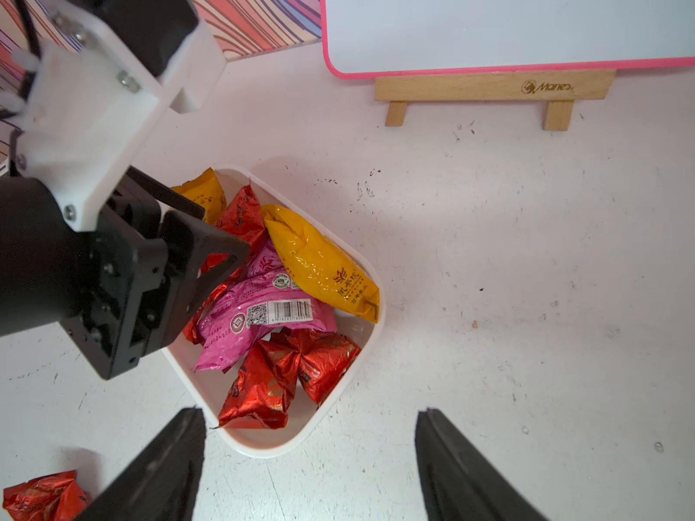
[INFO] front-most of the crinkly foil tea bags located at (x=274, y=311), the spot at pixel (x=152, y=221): spot at pixel (x=152, y=221)
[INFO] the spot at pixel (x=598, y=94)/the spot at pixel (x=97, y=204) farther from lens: spot at pixel (x=598, y=94)
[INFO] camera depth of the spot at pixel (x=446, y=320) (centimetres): 27.4
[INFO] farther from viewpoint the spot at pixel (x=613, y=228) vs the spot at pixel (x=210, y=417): spot at pixel (x=613, y=228)
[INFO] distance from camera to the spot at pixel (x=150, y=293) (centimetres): 13.6
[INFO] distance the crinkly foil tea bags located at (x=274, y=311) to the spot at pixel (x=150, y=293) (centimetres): 10.0
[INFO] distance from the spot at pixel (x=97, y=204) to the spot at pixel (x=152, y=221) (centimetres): 2.6
